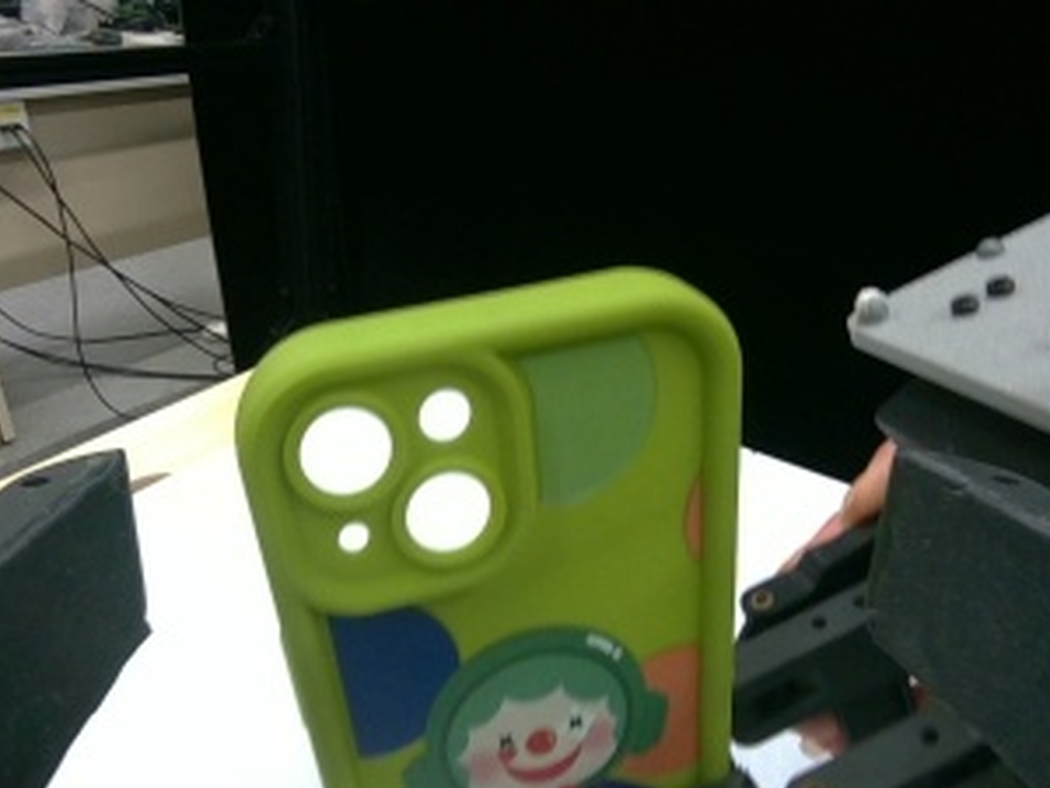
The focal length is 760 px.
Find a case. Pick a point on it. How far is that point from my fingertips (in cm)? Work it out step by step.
Where the fingertips would meet: at (507, 472), depth ≈ 11.4 cm
Case: at (526, 579), depth ≈ 12.0 cm
Ahead = object depth − fingertip depth = 12.0 − 11.4 = 0.6 cm
Right of the fingertips ≈ 0.4 cm
Down from the fingertips ≈ 1.7 cm
Straight-line distance = √(ahead² + right² + down²) = √(0.6² + 0.4² + 1.7²) = 1.8 cm
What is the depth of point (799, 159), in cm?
90.4
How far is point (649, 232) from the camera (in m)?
1.063
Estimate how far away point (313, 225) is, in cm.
137.5
